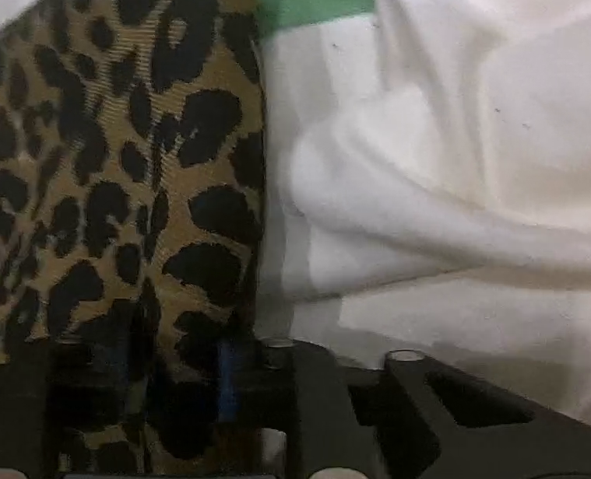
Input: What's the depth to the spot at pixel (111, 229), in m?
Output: 0.166
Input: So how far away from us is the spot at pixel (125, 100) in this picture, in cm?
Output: 16.0
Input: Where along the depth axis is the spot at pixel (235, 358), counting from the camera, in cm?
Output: 10.6
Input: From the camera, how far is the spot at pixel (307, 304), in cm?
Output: 14.9
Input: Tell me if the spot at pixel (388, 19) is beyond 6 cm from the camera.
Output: yep
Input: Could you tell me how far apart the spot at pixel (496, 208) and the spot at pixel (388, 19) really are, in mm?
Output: 49
